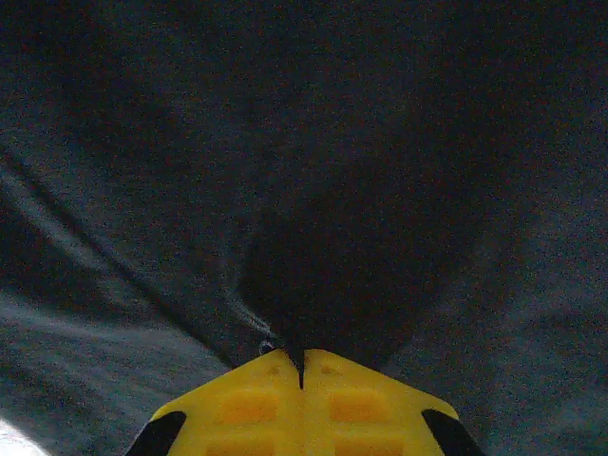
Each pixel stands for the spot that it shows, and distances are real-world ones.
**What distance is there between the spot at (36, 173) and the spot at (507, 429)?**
It comes to 17.3 centimeters.

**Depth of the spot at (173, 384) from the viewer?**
I'd say 11.6 centimeters.

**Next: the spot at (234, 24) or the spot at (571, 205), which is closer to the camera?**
The spot at (234, 24), it seems.

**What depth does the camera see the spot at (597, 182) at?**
That's 9.4 centimeters.

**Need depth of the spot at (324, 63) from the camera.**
Its depth is about 7.6 centimeters.

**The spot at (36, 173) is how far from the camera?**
I'd say 8.2 centimeters.

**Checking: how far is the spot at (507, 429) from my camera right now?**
It's 14.0 centimeters away.

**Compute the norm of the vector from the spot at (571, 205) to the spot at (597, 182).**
0.8 centimeters or so.

